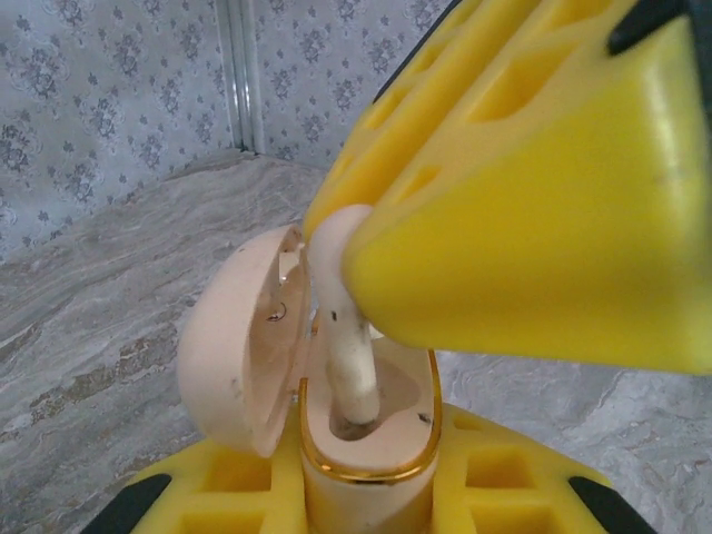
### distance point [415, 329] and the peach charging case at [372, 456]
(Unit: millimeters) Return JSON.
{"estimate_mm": 20}

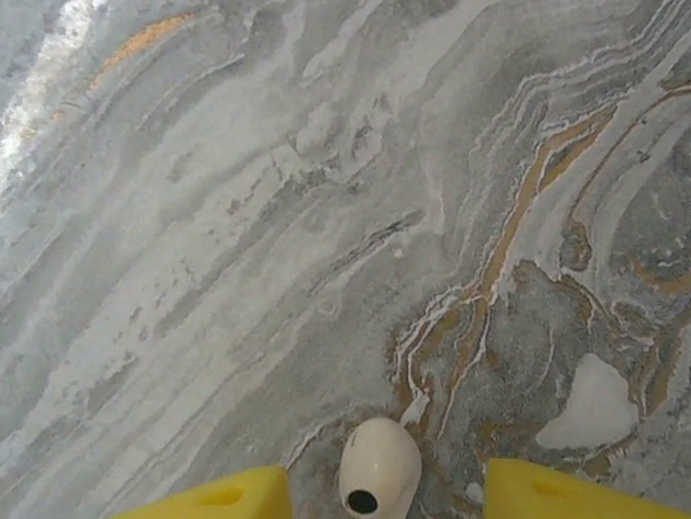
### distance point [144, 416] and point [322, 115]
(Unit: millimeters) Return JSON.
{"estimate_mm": 68}

